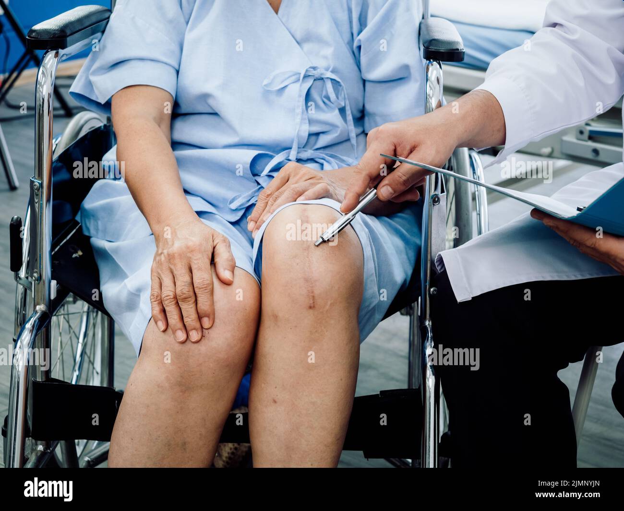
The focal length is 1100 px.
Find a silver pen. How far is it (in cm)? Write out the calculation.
Pixel: (347, 218)
Edges: (314, 245), (376, 190)
Size in pixels = sqrt((376 - 314)**2 + (245 - 190)**2) = 83 px
Real size ~ 9.7 cm
Distance = focal length * real size / size in pixels = 1100 * 9.7 / 83 = 128.6 cm
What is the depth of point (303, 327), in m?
1.251
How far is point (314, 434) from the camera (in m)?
1.242
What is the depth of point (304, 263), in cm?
126.3
